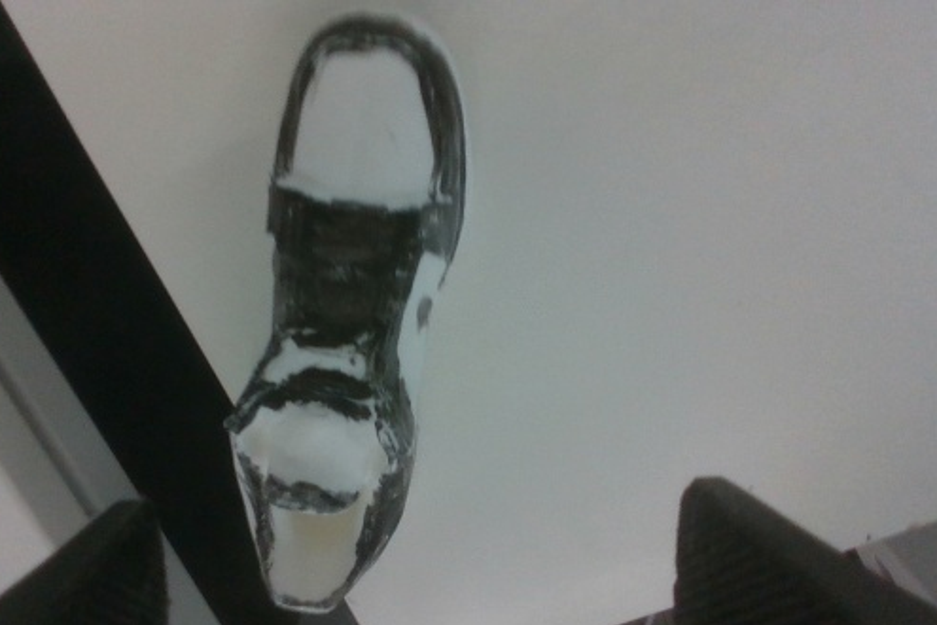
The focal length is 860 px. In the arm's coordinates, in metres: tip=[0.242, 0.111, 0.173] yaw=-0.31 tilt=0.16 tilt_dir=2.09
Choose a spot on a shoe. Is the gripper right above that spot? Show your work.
Shoe: at (368, 178)
Where the gripper would land: (465, 315)
Error right in the picture: about -0.021 m
Error up in the picture: about 0.046 m
Picture right, in the arm's axes = (cos(yaw), sin(yaw)) = (cos(-0.31), sin(-0.31)) = (0.952, -0.305)
Picture up, in the arm's axes = (-sin(yaw), cos(yaw)) = (0.305, 0.952)
Move = error right * picture right + error up * picture up = -0.021 * (0.952, -0.305) + 0.046 * (0.305, 0.952) = (-0.006, 0.050) m
New position = tip + move = (0.242, 0.111) + (-0.006, 0.050) = (0.236, 0.161) m
Length of the move = sqrt((-0.006)^2 + 0.050^2) = 0.050 m
Lined up (within 0.02 m)? 0.050 >= 0.02, so no
